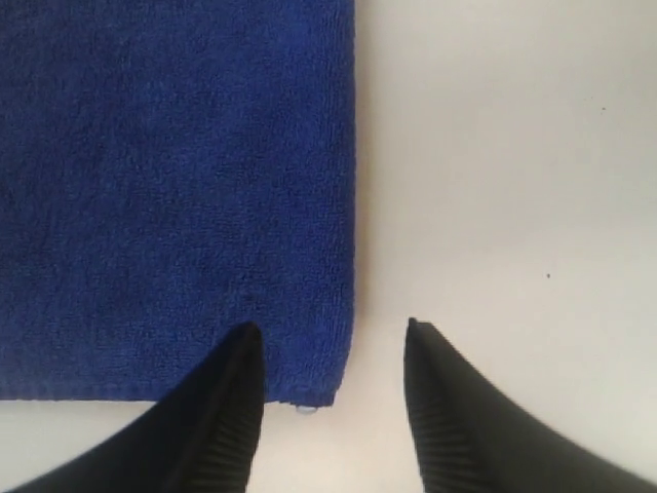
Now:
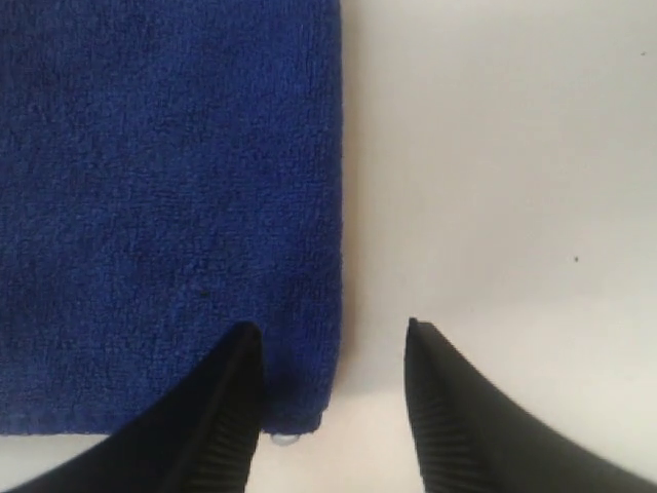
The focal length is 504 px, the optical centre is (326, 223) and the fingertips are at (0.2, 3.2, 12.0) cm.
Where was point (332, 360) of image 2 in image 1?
[346, 350]
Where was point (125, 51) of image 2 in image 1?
[196, 118]
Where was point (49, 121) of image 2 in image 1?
[141, 169]
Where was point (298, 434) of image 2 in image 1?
[317, 407]
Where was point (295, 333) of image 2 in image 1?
[317, 329]
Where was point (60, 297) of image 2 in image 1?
[144, 298]
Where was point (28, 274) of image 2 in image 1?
[123, 281]
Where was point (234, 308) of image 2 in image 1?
[272, 309]
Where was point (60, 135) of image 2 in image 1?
[148, 179]
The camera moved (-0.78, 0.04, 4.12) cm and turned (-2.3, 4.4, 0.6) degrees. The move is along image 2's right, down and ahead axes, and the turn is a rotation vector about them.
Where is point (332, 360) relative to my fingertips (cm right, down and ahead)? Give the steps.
Match in image 1: (346, 350)
Lens distortion: small
Without the rotation = (346, 350) rotated by (2.3, -4.4, -0.6) degrees = (308, 329)
Disparity in y = 329 − 360 = -31 px
Pixels from centre = 329 − 223 = 106 px
Depth = (focal length × move down − pixels from centre × move ahead) / disparity = (504 × 0.04 − 106 × 4.12) / (-31) = (20.16 − 436.72) / (-31) = -416.56 / (-31) = 13.4 cm
Right of the camera = (x − centre x) × depth / focal length = (332 − 326) × 13.4 / 504 = 0.2 cm
Down from the camera = (y − centre y) × depth / focal length = (360 − 223) × 13.4 / 504 = 3.6 cm
Offset = (right, down, depth) − fingertips = (0.2, 3.6, 13.4) − (0.2, 3.2, 12.0) = (0.0, 0.4, 1.4) cm
Between the fingers? maybe
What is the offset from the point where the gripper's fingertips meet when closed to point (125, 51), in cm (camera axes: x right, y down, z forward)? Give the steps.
Match in image 1: (196, 118)
Lens distortion: small
Without the rotation = (196, 118) rotated by (2.3, -4.4, -0.6) degrees = (151, 96)
Disparity in y = 96 − 51 = 45 px
Pixels from centre = 96 − 223 = -127 px
Depth = (focal length × move down − pixels from centre × move ahead) / disparity = (504 × 0.04 − (-127) × 4.12) / 45 = (20.16 − (-523.24)) / 45 = 543.4 / 45 = 12.1 cm
Right of the camera = (x − centre x) × depth / focal length = (125 − 326) × 12.1 / 504 = -4.8 cm
Down from the camera = (y − centre y) × depth / focal length = (51 − 223) × 12.1 / 504 = -4.1 cm
Offset = (right, down, depth) − fingertips = (-4.8, -4.1, 12.1) − (0.2, 3.2, 12.0) = (-5.0, -7.3, 0.1) cm
Between the fingers? no
